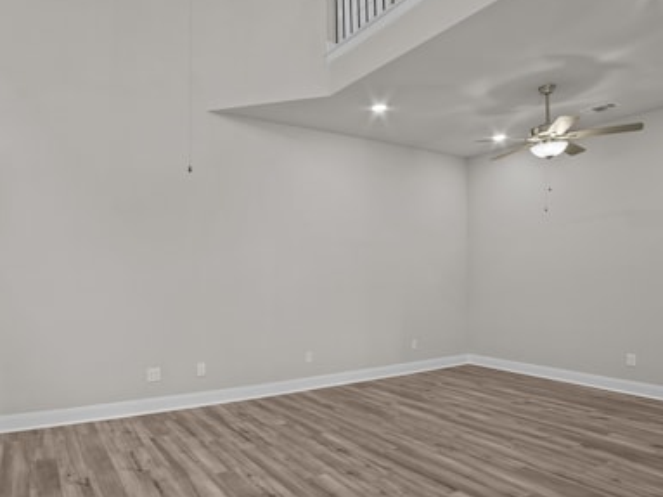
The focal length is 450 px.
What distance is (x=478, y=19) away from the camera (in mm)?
3329

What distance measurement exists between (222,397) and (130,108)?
115 inches

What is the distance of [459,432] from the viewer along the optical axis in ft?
12.6

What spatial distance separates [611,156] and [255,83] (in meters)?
4.05

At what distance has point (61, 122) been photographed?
3554 mm

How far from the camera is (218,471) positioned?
2750 millimetres

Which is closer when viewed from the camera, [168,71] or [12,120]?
[12,120]

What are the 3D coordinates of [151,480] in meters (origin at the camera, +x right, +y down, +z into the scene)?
(-1.13, 1.45, 2.55)

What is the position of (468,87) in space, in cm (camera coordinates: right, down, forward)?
(117, -144, 446)

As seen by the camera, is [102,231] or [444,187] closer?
[102,231]

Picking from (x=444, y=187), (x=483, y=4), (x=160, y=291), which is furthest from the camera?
(x=444, y=187)

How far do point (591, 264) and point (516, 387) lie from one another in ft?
5.45

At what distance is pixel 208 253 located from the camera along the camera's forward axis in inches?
171

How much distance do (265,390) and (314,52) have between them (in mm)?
3454

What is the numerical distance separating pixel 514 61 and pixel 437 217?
286cm

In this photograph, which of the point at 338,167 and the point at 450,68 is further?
the point at 338,167

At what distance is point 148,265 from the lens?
3.95 metres

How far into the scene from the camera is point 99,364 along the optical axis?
3610 mm

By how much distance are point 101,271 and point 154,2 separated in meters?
2.58

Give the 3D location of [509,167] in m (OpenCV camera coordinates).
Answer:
(2.27, -1.06, 6.61)

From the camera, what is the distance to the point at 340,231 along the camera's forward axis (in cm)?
549

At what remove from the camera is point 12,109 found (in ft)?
11.0

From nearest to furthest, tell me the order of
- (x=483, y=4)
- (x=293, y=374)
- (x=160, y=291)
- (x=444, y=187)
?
(x=483, y=4), (x=160, y=291), (x=293, y=374), (x=444, y=187)
